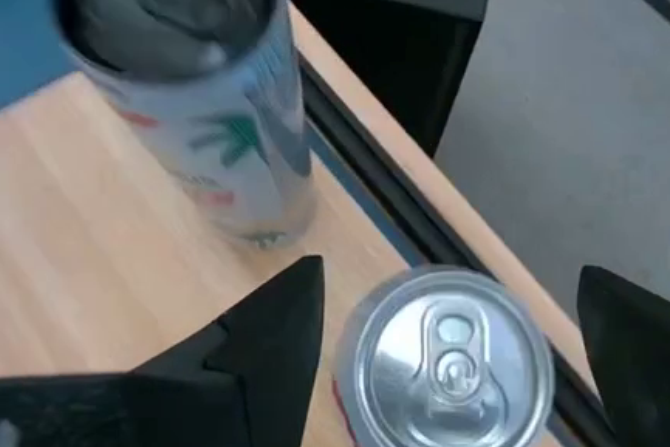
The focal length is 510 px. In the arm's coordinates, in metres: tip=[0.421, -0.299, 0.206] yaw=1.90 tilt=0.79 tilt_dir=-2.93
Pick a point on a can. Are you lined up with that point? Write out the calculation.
Can: at (444, 361)
Spot straight below the gripper: (438, 318)
Offset right in the image ≈ 0.002 m
Offset up in the image ≈ -0.011 m
Image right, in the arm's axes = (cos(yaw), sin(yaw)) = (cos(1.90), sin(1.90)) = (-0.323, 0.946)
Image up, in the arm's axes = (-sin(yaw), cos(yaw)) = (-0.946, -0.323)
Move = offset right * image right + offset up * image up = 0.002 * (-0.323, 0.946) + (-0.011) * (-0.946, -0.323) = (0.010, 0.005) m
New position = tip + move = (0.421, -0.299) + (0.010, 0.005) = (0.431, -0.294) m
Length of the move = sqrt(0.010^2 + 0.005^2) = 0.011 m
Lined up (within 0.02 m)? 0.011 < 0.02, so yes
